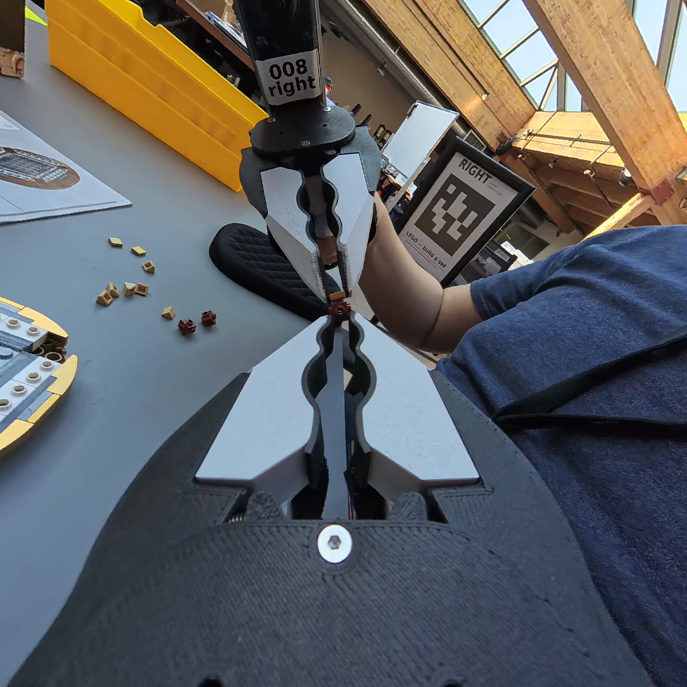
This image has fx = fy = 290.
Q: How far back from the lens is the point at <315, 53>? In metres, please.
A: Approximately 0.179 metres.
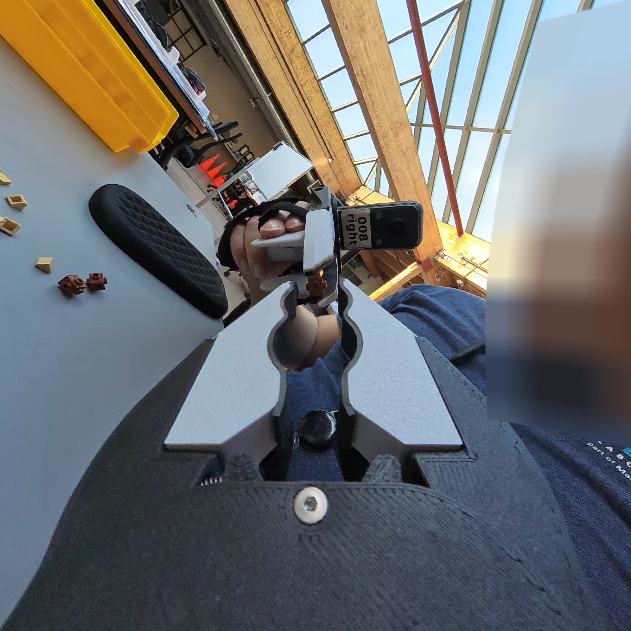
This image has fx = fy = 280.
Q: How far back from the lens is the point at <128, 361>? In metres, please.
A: Approximately 0.194 metres.
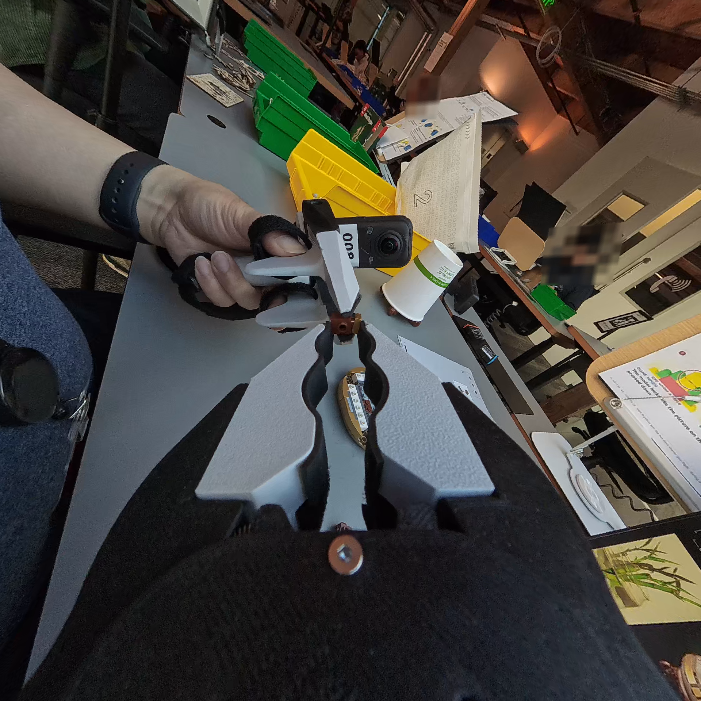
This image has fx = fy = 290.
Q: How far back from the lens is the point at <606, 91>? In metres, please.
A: Approximately 4.445 metres.
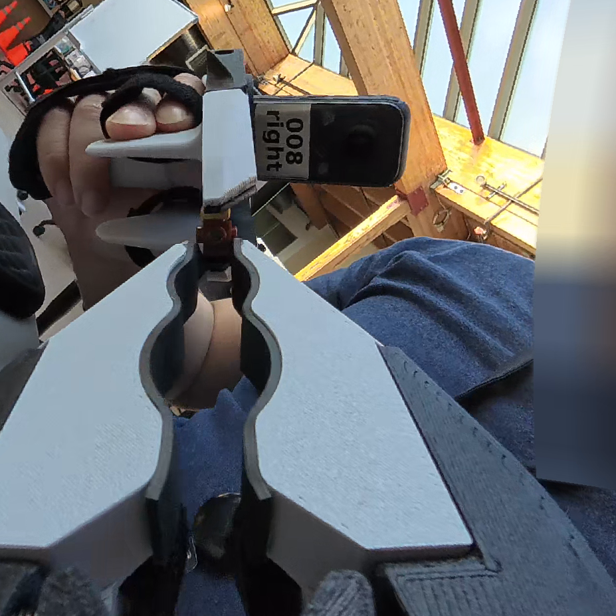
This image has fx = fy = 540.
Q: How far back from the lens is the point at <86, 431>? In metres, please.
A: Approximately 0.075 metres.
